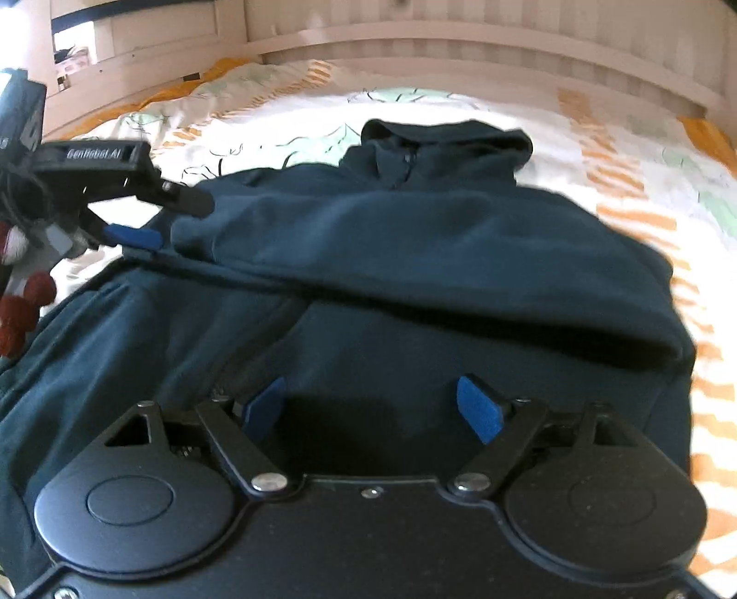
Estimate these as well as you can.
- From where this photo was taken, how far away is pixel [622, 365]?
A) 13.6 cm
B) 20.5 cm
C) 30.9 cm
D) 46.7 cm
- A
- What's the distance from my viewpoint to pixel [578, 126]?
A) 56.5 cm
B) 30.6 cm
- A
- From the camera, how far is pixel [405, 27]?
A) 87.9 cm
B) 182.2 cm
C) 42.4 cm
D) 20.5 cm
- A
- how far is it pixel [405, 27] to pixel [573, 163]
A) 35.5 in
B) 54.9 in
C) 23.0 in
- A
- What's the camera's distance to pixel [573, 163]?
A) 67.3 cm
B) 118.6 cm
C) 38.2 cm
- C
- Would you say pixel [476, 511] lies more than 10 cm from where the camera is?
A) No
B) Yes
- A
